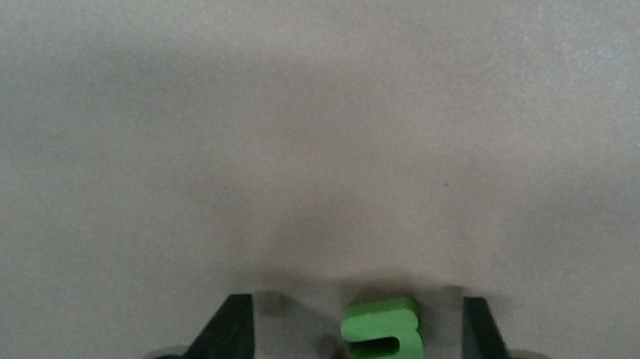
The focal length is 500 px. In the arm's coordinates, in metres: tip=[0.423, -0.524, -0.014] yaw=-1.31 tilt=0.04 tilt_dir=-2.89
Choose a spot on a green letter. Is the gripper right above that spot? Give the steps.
Green letter: at (384, 339)
Where the gripper would land: (356, 335)
Gap right in the picture ≈ 0.009 m
Gap up in the picture ≈ 0.003 m
Picture right, in the arm's axes = (cos(yaw), sin(yaw)) = (cos(-1.31), sin(-1.31)) = (0.258, -0.966)
Picture up, in the arm's axes = (-sin(yaw), cos(yaw)) = (0.966, 0.258)
Move = gap right × picture right + gap up × picture up = 0.009 × (0.258, -0.966) + 0.003 × (0.966, 0.258) = (0.005, -0.008) m
Goal = tip + move = (0.423, -0.524) + (0.005, -0.008) = (0.428, -0.532) m
Distance to move = √(0.005² + (-0.008)²) = 0.009 m
Lined up (within 0.02 m)? 0.009 < 0.02, so yes
